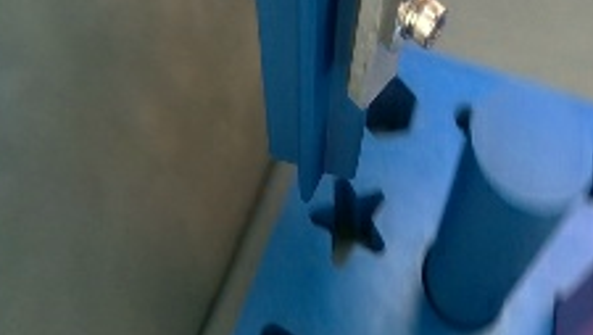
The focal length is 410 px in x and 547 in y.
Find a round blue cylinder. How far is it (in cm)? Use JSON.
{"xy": [525, 162], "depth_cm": 14.0}
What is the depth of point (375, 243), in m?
0.25
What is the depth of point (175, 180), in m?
0.27
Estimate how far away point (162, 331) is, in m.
0.25
